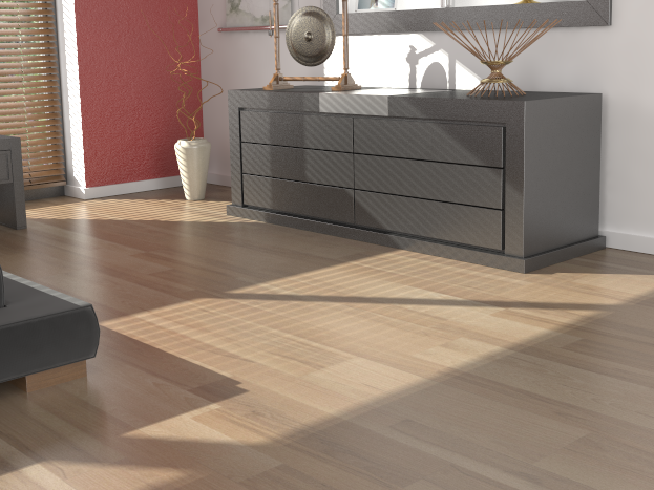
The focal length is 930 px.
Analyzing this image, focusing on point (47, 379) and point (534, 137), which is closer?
point (47, 379)

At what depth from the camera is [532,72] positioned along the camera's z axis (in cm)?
380

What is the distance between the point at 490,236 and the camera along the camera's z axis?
134 inches

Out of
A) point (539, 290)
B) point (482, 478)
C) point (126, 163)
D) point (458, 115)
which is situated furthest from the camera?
point (126, 163)

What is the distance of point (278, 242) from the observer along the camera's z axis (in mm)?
3884

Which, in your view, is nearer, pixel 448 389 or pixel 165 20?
pixel 448 389

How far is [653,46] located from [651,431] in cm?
189

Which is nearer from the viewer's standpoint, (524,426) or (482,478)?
(482,478)

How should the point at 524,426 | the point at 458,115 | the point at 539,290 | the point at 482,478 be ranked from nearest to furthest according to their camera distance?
the point at 482,478, the point at 524,426, the point at 539,290, the point at 458,115

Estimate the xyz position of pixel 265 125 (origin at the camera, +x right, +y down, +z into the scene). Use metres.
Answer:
(-0.28, -0.55, 4.24)

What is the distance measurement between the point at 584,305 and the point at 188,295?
4.18ft

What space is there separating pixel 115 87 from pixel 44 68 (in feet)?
1.28

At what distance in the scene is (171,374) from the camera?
238 centimetres

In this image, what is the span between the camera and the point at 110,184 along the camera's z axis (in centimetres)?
519

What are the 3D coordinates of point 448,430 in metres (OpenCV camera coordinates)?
(0.26, 0.39, 2.00)

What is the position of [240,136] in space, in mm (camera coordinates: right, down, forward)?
(-410, -515, 4408)

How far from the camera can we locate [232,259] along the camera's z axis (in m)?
3.60

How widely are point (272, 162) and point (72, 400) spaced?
2191 millimetres

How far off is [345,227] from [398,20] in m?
1.05

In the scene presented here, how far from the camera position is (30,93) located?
504cm

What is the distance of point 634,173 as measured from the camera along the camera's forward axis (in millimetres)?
3549

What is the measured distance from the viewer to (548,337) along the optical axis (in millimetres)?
2601

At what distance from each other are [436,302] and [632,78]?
1.26m
